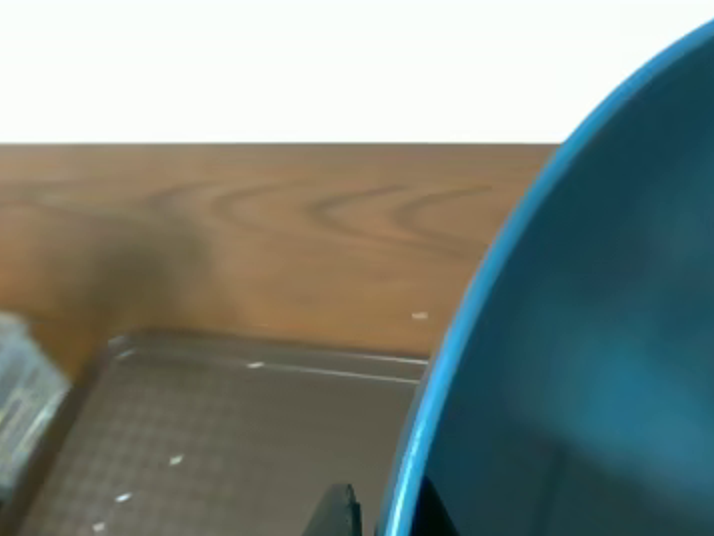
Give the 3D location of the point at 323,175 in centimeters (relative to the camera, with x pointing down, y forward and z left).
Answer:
(-9.8, 69.5, 3.6)

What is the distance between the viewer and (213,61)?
68.7cm

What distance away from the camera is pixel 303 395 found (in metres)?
0.522

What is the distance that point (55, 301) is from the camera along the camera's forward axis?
0.668 meters

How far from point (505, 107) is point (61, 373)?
0.487 m

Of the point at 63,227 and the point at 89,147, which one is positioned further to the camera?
the point at 89,147

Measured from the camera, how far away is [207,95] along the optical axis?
72.4cm

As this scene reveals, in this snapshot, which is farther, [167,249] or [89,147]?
[89,147]

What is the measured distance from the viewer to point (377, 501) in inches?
17.80

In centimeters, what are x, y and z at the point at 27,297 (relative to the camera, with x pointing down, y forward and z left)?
(3.1, 68.1, 34.8)

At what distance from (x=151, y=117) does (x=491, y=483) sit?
2.477 ft

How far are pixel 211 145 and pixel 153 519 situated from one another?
1.472ft

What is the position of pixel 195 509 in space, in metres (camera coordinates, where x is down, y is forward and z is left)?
(0.181, 0.480, 0.122)

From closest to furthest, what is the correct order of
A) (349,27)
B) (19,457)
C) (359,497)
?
(359,497) → (19,457) → (349,27)

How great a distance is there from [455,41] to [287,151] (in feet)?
0.767

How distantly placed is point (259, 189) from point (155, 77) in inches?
6.90

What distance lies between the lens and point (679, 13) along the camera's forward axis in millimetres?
509

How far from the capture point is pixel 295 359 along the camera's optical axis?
545 millimetres

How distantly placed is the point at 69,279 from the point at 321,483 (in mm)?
380

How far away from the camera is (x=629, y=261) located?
12.2 cm

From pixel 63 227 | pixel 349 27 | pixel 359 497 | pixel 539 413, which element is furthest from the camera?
pixel 63 227

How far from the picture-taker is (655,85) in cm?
10.6

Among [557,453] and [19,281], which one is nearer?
[557,453]
